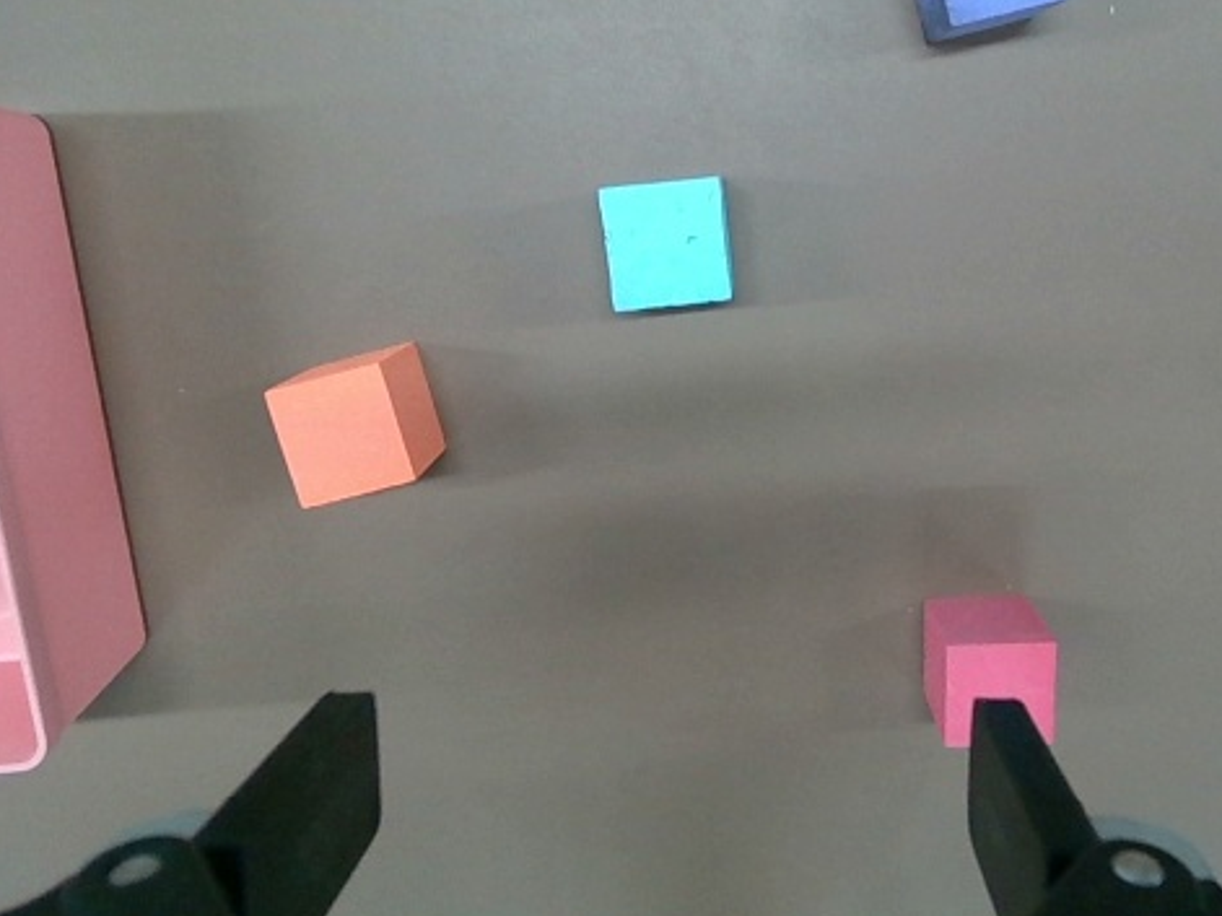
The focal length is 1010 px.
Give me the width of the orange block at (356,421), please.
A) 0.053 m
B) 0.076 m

B)

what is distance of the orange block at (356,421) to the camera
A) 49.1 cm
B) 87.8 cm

A)

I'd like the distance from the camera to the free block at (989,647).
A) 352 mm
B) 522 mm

B)

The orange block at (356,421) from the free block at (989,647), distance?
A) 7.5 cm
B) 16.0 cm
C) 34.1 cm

C)

